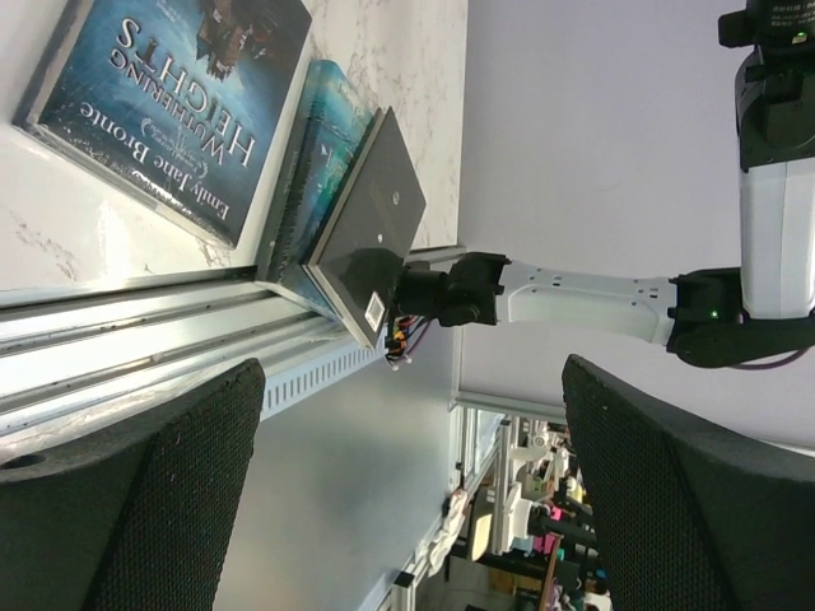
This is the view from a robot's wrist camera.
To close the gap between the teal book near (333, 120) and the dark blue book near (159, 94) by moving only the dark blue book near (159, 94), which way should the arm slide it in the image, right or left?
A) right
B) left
A
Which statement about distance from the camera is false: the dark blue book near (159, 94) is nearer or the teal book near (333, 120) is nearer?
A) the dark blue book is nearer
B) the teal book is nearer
B
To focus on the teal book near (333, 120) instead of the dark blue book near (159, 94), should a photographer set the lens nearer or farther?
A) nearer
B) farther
B
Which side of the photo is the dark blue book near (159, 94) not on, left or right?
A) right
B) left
A
